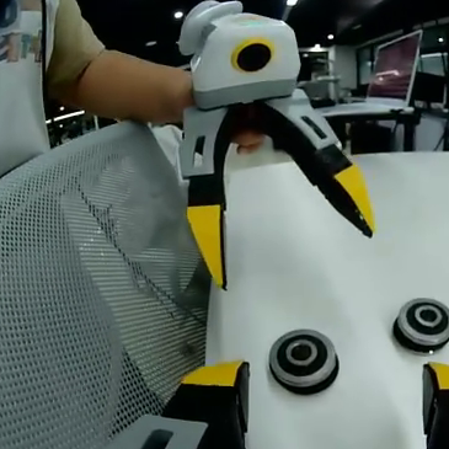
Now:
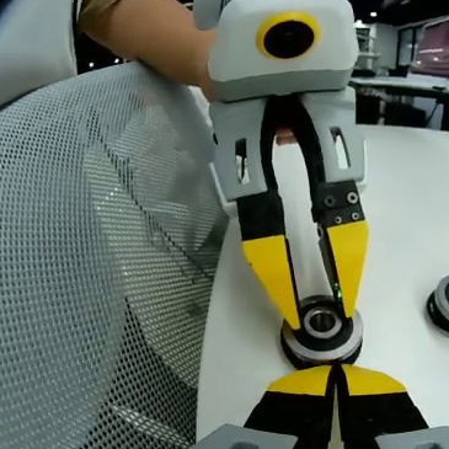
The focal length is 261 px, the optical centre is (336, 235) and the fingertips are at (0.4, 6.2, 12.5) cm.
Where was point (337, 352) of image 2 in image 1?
[315, 376]
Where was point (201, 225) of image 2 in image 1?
[183, 269]
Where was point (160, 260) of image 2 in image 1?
[148, 305]
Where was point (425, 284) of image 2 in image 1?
[389, 311]
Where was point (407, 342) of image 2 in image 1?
[378, 363]
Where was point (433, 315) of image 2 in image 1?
[399, 338]
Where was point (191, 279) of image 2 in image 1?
[180, 322]
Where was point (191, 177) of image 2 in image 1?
[169, 224]
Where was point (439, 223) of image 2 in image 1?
[401, 250]
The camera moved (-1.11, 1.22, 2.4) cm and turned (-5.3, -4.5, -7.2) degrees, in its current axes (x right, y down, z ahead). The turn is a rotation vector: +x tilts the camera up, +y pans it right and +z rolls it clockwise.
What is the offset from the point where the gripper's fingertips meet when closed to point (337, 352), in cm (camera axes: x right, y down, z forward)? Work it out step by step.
Match in image 1: (315, 376)
Lens distortion: too large to triangulate
Depth ~ 11.5 cm
Right of the camera ~ 0.0 cm
Down from the camera ~ 5.5 cm
From the fingertips = (right, down, depth) - fingertips = (0.0, 5.5, 11.5) - (0.4, 6.2, 12.5) = (-0.4, -0.7, -1.0) cm
If I closed now, would that point be between the fingertips? yes
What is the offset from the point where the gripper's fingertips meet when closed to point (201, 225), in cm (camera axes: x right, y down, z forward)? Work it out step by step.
Match in image 1: (183, 269)
Lens distortion: too large to triangulate
Depth ~ 21.7 cm
Right of the camera ~ -12.4 cm
Down from the camera ~ -0.9 cm
From the fingertips = (right, down, depth) - fingertips = (-12.4, -0.9, 21.7) - (0.4, 6.2, 12.5) = (-12.8, -7.1, 9.2) cm
If I closed now, would that point be between the fingertips? no
